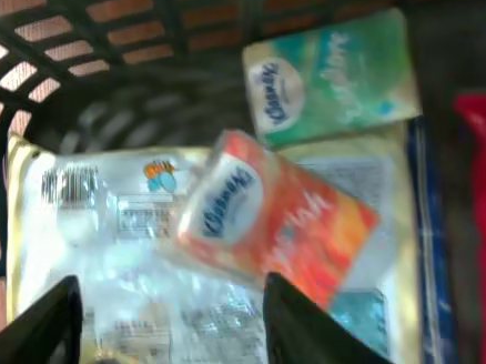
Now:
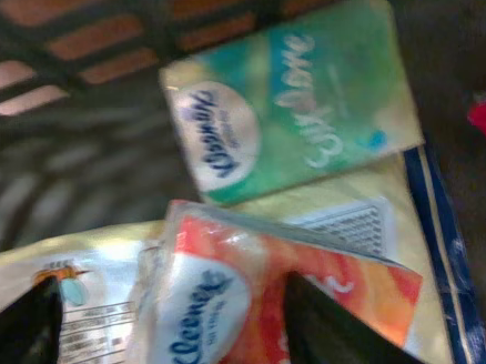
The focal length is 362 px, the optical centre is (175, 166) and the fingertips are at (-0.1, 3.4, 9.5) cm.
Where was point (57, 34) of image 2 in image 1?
[190, 9]
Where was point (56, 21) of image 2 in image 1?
[193, 0]
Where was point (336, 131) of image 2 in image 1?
[359, 99]
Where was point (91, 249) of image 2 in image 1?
[182, 156]
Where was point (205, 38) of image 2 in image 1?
[279, 28]
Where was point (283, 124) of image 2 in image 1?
[322, 91]
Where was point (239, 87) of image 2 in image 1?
[295, 62]
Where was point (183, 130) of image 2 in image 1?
[253, 90]
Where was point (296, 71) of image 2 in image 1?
[336, 55]
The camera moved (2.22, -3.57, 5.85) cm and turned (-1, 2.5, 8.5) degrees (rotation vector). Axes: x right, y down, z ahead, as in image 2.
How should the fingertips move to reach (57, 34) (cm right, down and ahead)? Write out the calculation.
Match in image 1: (190, 9)
Lens distortion: small
Without the rotation = (190, 9) rotated by (1, -2.5, -8.5) degrees = (150, 2)
Shift in x = 150 − 57 = 93 px
Pixels from centre = 150 − 175 = -25 px
Depth = (focal length × move right − pixels from centre × move ahead) / shift = (362 × 2.22 − (-25) × 5.85) / 93 = (803.64 − (-146.25)) / 93 = 949.89 / 93 = 10.2 cm
Right of the camera = (x − centre x) × depth / focal length = (57 − 175) × 10.2 / 362 = -3.3 cm
Down from the camera = (y − centre y) × depth / focal length = (34 − 166) × 10.2 / 362 = -3.7 cm
From the fingertips = (right, down, depth) − fingertips = (-3.3, -3.7, 10.2) − (-0.1, 3.4, 9.5) = (-3.2, -7.1, 0.7) cm
If I closed now, would that point be between the fingertips? no
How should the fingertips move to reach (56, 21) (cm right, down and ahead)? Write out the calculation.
Match in image 1: (193, 0)
Lens distortion: small
Without the rotation = (193, 0) rotated by (1, -2.5, -8.5) degrees = (152, -7)
Shift in x = 152 − 56 = 96 px
Pixels from centre = 152 − 175 = -23 px
Depth = (focal length × move right − pixels from centre × move ahead) / shift = (362 × 2.22 − (-23) × 5.85) / 96 = (803.64 − (-134.55)) / 96 = 938.19 / 96 = 9.8 cm
Right of the camera = (x − centre x) × depth / focal length = (56 − 175) × 9.8 / 362 = -3.2 cm
Down from the camera = (y − centre y) × depth / focal length = (21 − 166) × 9.8 / 362 = -3.9 cm
From the fingertips = (right, down, depth) − fingertips = (-3.2, -3.9, 9.8) − (-0.1, 3.4, 9.5) = (-3.1, -7.3, 0.3) cm
If I closed now, would that point be between the fingertips? no
